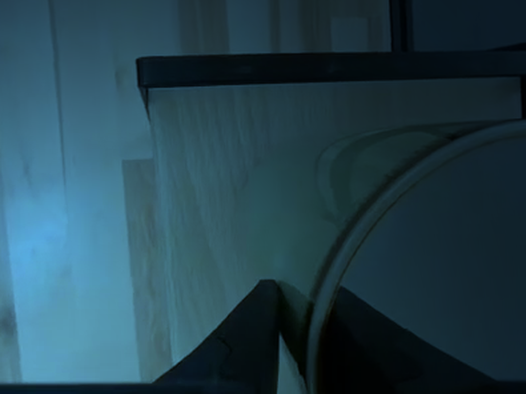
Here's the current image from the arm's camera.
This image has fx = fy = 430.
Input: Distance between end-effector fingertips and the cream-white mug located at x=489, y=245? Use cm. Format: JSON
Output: {"answer_cm": 6}
